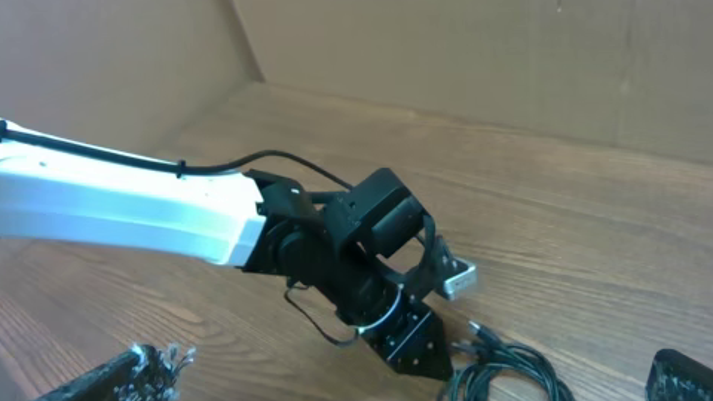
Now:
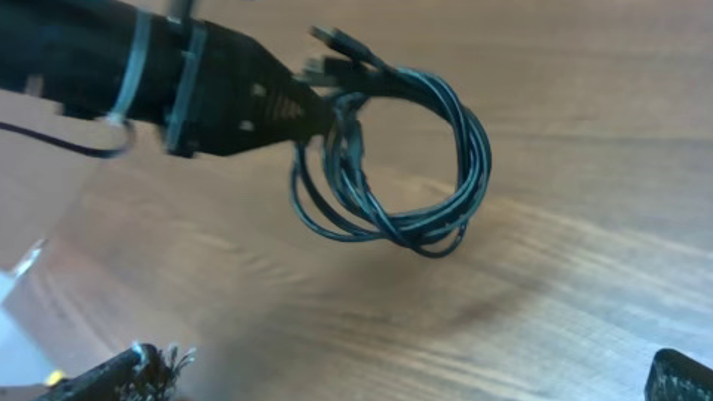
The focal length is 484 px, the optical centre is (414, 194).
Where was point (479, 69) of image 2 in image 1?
[451, 201]
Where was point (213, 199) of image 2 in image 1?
[182, 271]
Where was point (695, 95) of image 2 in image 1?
[620, 252]
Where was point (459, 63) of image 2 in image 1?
[435, 193]
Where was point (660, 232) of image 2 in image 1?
[590, 354]
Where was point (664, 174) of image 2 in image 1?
[595, 309]
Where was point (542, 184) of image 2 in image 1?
[498, 303]
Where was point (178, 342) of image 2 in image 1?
out of view
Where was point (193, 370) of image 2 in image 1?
out of view
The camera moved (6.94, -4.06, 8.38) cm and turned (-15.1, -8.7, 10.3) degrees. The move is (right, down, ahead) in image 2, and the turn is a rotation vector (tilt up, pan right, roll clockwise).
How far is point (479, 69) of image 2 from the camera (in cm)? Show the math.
In image 1: (451, 201)
Lens distortion: small
Without the rotation = (451, 201) rotated by (15.1, 8.7, -10.3) degrees = (518, 56)
Shift in x = 518 - 479 = 39 px
Pixels from centre = 518 - 414 = 104 px
Depth = (focal length * move right - pixels from centre * move ahead) / shift = (484 * 6.94 - 104 * 8.38) / 39 = (3358.96 - 871.52) / 39 = 2487.44 / 39 = 63.8 cm
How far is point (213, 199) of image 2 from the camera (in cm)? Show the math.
In image 1: (182, 271)
Lens distortion: small
Without the rotation = (182, 271) rotated by (15.1, 8.7, -10.3) degrees = (275, 173)
Shift in x = 275 - 213 = 62 px
Pixels from centre = 275 - 414 = -139 px
Depth = (focal length * move right - pixels from centre * move ahead) / shift = (484 * 6.94 - (-139) * 8.38) / 62 = (3358.96 - (-1164.82)) / 62 = 4523.78 / 62 = 73.0 cm
